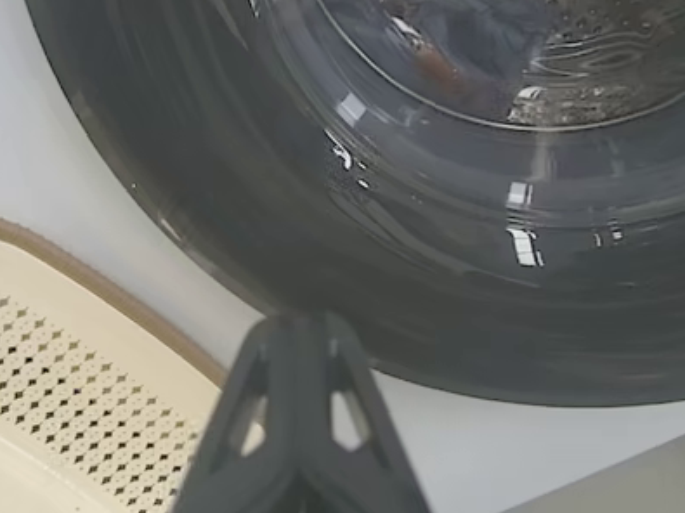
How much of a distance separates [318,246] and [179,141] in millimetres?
85

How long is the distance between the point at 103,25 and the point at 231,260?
13.1 cm

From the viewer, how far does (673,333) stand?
417 millimetres

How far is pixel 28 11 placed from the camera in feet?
1.220

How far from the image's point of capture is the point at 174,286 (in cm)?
50.7

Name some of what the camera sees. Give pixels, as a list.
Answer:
- clothes (430,14)

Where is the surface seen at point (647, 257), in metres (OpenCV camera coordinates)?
(0.146, 0.000, 0.413)

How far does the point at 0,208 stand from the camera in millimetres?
490

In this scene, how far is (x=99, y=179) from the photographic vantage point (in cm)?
46.4

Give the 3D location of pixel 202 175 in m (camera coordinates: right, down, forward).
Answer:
(-0.067, -0.038, 0.403)

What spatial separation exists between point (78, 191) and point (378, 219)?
0.175 m

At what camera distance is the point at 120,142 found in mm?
398

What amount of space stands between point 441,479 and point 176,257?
0.760 ft

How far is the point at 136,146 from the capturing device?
0.398 meters

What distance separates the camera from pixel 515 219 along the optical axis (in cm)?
43.1
